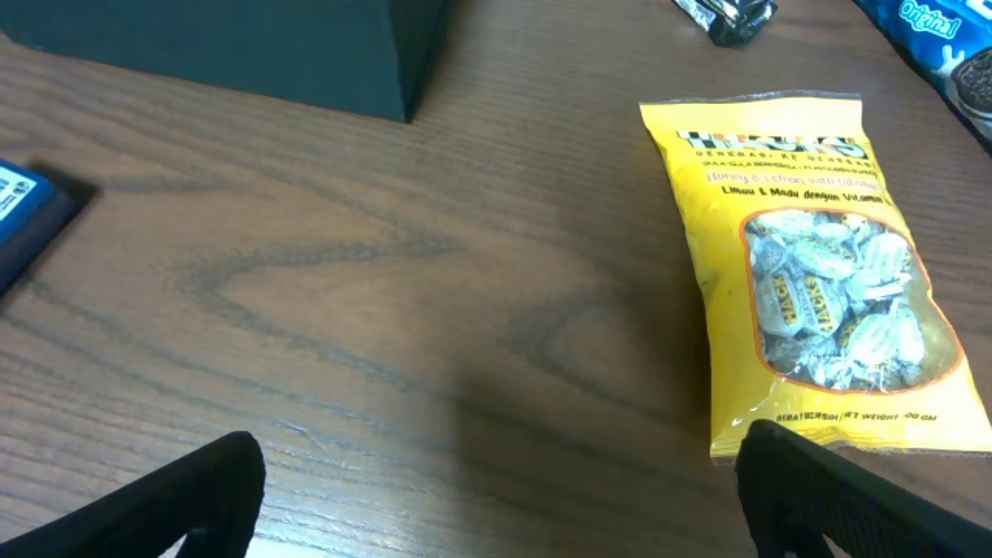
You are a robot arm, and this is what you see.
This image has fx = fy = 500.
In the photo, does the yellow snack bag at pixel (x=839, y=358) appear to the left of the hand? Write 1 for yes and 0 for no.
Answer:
0
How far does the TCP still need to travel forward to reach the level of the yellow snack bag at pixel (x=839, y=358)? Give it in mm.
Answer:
87 millimetres.
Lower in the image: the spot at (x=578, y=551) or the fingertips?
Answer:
The spot at (x=578, y=551).
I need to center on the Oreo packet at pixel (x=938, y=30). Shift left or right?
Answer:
Right.
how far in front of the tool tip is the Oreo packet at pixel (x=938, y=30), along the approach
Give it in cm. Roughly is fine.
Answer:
22 centimetres.
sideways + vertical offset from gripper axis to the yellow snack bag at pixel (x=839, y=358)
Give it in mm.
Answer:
Right 131 millimetres; down 35 millimetres.
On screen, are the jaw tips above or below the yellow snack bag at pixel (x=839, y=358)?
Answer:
Below.
